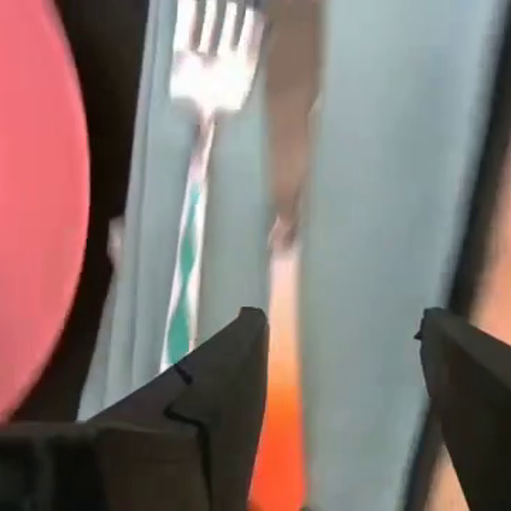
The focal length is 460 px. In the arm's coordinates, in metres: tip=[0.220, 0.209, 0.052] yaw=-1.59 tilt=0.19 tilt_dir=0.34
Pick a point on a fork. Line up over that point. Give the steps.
Fork: pixel (196, 171)
Spot straight below the gripper: (352, 273)
Offset right in the image ≈ -0.057 m
Offset up in the image ≈ 0.038 m
Image right, in the arm's axes = (cos(yaw), sin(yaw)) = (cos(-1.59), sin(-1.59)) = (-0.019, -1.000)
Image up, in the arm's axes = (-sin(yaw), cos(yaw)) = (1.000, -0.019)
Move = offset right × image right + offset up × image up = -0.057 × (-0.019, -1.000) + 0.038 × (1.000, -0.019) = (0.039, 0.056) m
Goal = tip + move = (0.220, 0.209) + (0.039, 0.056) = (0.259, 0.265) m
Length of the move = √(0.039² + 0.056²) = 0.068 m
Lined up to begin with (within 0.02 m)? 0.068 ≥ 0.02, so no
